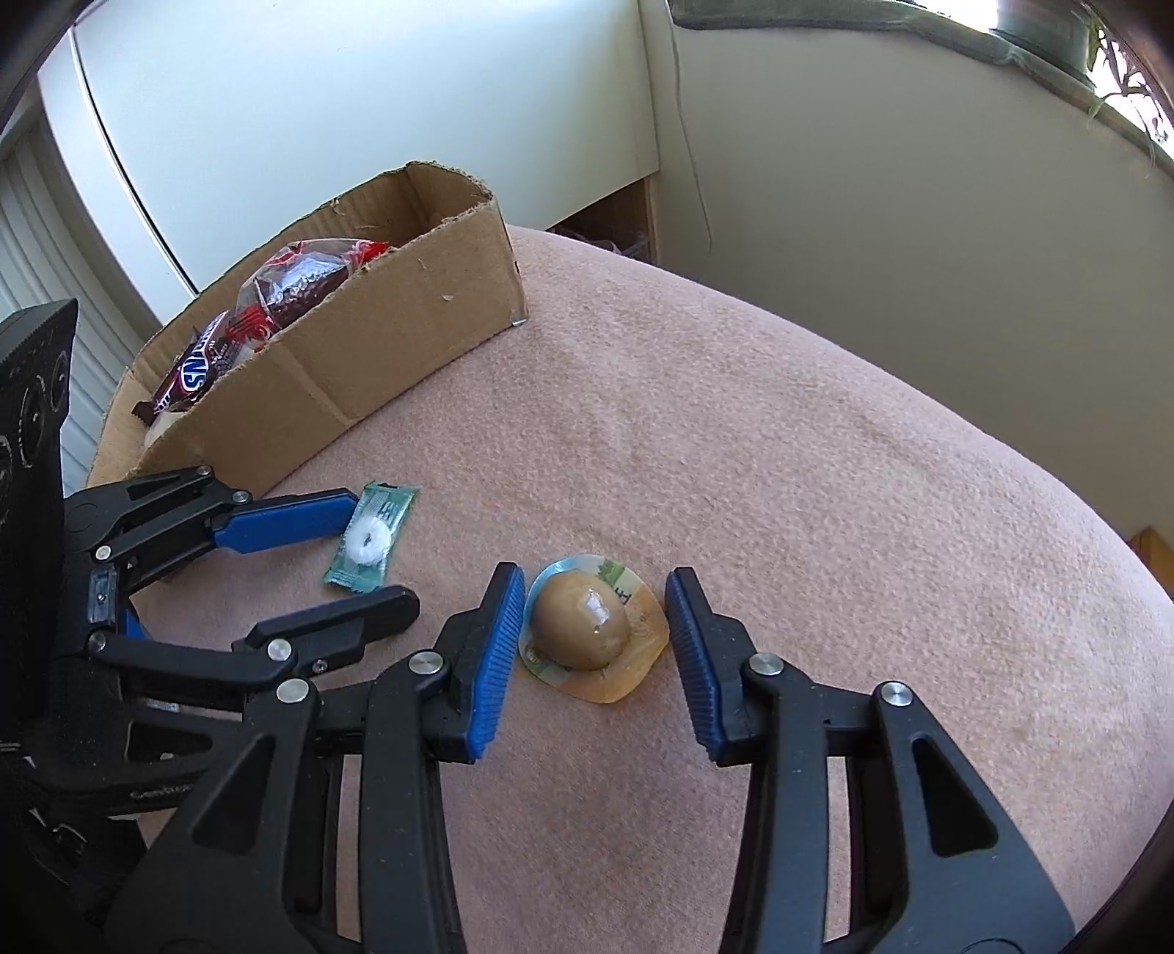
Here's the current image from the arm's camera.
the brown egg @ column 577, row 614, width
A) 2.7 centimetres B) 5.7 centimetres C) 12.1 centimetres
A
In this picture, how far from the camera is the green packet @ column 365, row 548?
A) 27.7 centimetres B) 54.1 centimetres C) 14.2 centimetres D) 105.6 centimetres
C
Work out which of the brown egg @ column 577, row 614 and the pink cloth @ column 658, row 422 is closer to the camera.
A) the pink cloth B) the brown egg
B
